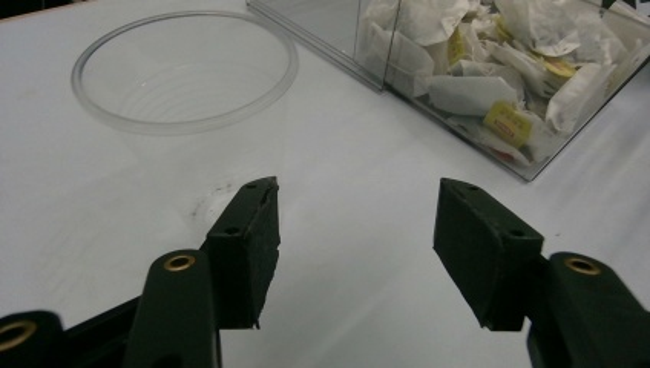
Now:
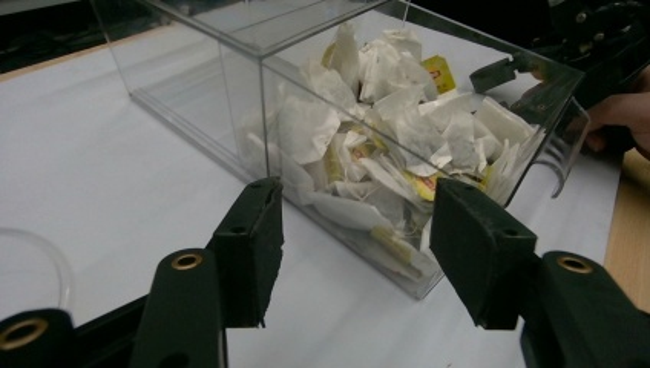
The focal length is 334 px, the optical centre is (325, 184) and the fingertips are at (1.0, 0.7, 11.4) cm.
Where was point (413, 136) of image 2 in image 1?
[543, 21]
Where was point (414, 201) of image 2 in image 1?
[539, 80]
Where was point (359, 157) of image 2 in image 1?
[486, 39]
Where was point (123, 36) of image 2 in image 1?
out of view
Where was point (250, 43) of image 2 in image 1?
out of view
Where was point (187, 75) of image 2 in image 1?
out of view
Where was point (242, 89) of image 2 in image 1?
out of view
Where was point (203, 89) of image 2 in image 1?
out of view
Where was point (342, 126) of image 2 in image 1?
[467, 15]
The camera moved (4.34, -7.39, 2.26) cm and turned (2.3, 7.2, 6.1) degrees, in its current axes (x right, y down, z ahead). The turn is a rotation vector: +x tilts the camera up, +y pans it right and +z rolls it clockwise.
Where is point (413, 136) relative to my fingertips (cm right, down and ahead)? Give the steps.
In image 1: (543, 21)
Lens distortion: small
Corrected for the turn = (543, 21) rotated by (-2.3, -7.2, -6.1) degrees = (468, 29)
Disparity in y = 29 − 136 = -107 px
Pixels from centre = 29 − 184 = -155 px
Depth = (focal length × move down − pixels from centre × move ahead) / disparity = (334 × (-7.39) − (-155) × 2.26) / (-107) = (-2468.26 − (-350.3)) / (-107) = -2117.96 / (-107) = 19.8 cm
Right of the camera = (x − centre x) × depth / focal length = (413 − 325) × 19.8 / 334 = 5.2 cm
Down from the camera = (y − centre y) × depth / focal length = (136 − 184) × 19.8 / 334 = -2.8 cm
Offset = (right, down, depth) − fingertips = (5.2, -2.8, 19.8) − (1.0, 0.7, 11.4) = (4.2, -3.5, 8.4) cm
Would closing now pinch that exact spot? no
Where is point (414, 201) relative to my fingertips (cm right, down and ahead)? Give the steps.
In image 1: (539, 80)
Lens distortion: small
Corrected for the turn = (539, 80) rotated by (-2.3, -7.2, -6.1) degrees = (472, 83)
Disparity in y = 83 − 201 = -118 px
Pixels from centre = 83 − 184 = -101 px
Depth = (focal length × move down − pixels from centre × move ahead) / disparity = (334 × (-7.39) − (-101) × 2.26) / (-118) = (-2468.26 − (-228.26)) / (-118) = -2240 / (-118) = 19.0 cm
Right of the camera = (x − centre x) × depth / focal length = (414 − 325) × 19.0 / 334 = 5.1 cm
Down from the camera = (y − centre y) × depth / focal length = (201 − 184) × 19.0 / 334 = 1.0 cm
Offset = (right, down, depth) − fingertips = (5.1, 1.0, 19.0) − (1.0, 0.7, 11.4) = (4.1, 0.3, 7.6) cm
Would closing now pinch that exact spot? no
